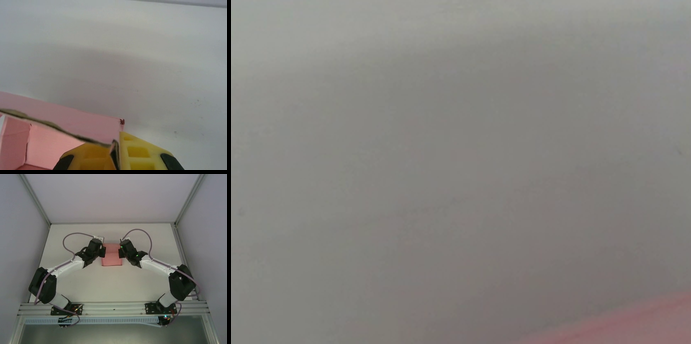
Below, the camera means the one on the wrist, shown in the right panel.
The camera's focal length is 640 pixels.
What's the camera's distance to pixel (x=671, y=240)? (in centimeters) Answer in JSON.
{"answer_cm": 27.7}
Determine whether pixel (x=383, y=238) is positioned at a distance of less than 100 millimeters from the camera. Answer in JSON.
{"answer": false}
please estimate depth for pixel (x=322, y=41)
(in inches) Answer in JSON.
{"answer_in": 12.0}
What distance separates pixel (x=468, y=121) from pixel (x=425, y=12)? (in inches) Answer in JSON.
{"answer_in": 2.6}
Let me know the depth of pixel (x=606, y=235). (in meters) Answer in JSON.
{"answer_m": 0.274}
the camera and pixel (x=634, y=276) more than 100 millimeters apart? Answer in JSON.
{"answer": true}
